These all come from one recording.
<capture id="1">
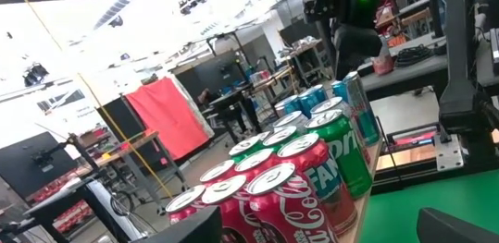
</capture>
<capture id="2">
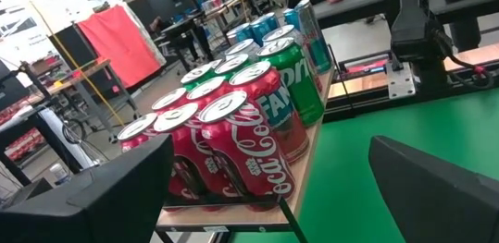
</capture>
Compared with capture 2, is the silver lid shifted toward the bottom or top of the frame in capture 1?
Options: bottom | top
bottom
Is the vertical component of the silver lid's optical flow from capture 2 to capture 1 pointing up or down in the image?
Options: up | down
down
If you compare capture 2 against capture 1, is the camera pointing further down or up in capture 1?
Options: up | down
up
